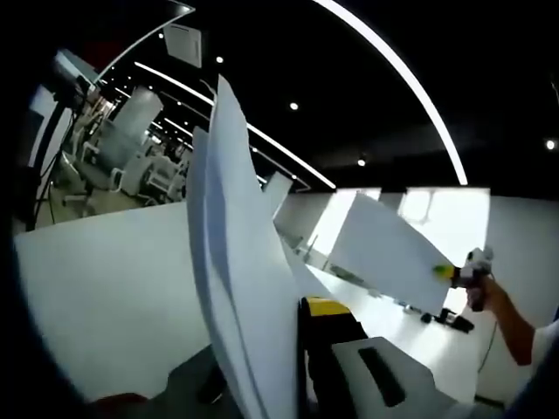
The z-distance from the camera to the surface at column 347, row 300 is 0.62 m.
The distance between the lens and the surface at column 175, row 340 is 0.09 m.
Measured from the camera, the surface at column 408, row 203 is 2.91 m away.
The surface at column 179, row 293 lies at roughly 0.16 m from the camera.
